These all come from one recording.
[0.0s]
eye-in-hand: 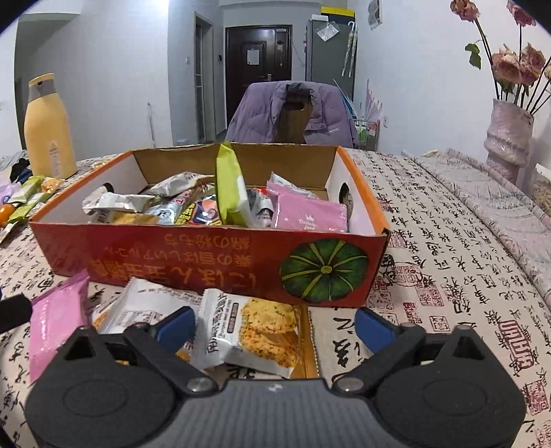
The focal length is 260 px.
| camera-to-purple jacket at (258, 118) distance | 104.5 centimeters. |
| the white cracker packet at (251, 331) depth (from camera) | 14.2 centimeters. |
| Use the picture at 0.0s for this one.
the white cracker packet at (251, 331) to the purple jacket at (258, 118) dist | 110.7 centimeters. |
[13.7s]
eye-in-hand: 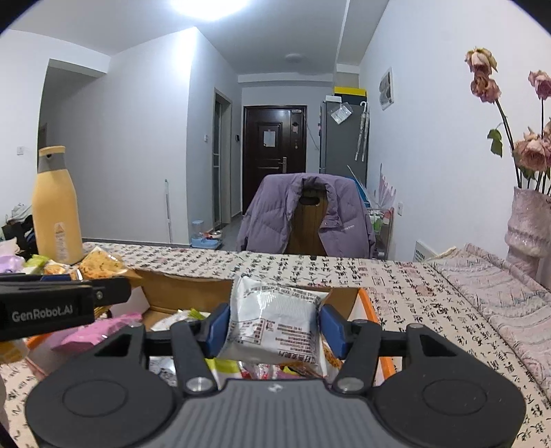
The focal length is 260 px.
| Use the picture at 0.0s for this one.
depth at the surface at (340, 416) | 4.5 centimeters. |
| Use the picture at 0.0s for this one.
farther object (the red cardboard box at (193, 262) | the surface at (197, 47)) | The surface at (197, 47). |
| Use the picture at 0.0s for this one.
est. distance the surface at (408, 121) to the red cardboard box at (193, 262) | 152.6 centimeters. |
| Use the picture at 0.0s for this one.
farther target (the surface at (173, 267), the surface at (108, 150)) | The surface at (108, 150). |
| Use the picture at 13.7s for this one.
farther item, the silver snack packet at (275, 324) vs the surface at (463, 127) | The surface at (463, 127). |
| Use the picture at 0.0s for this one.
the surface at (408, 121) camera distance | 121.2 centimeters. |
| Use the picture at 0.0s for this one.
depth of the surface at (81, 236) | 16.4 centimeters. |
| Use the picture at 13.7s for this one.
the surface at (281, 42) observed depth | 260.9 centimeters. |
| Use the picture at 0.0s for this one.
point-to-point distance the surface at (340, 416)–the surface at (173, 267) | 16.0 centimeters. |
